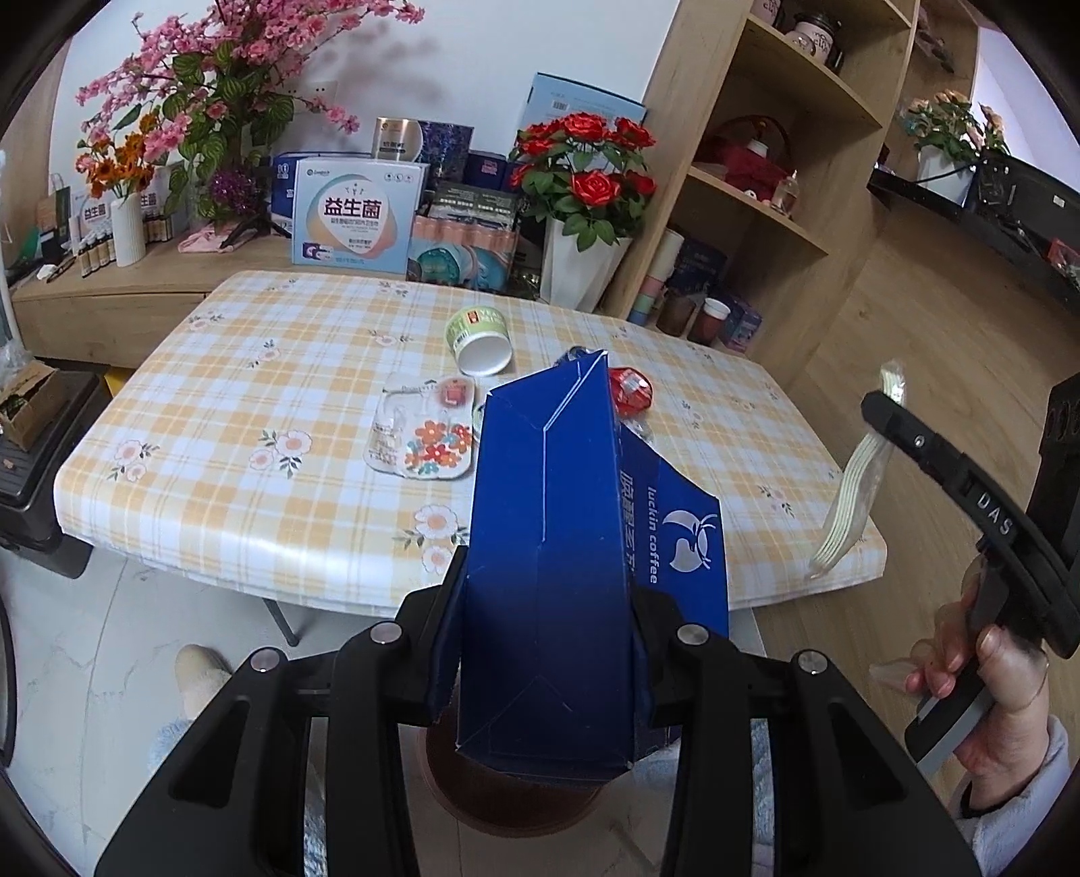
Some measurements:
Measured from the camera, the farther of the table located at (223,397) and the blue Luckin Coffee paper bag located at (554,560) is the table.
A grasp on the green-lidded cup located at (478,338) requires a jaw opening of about 0.075 meters.
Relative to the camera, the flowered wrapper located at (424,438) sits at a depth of 0.422 meters.
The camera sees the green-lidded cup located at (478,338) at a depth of 0.483 meters.
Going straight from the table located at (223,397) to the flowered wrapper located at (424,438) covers 0.256 meters.
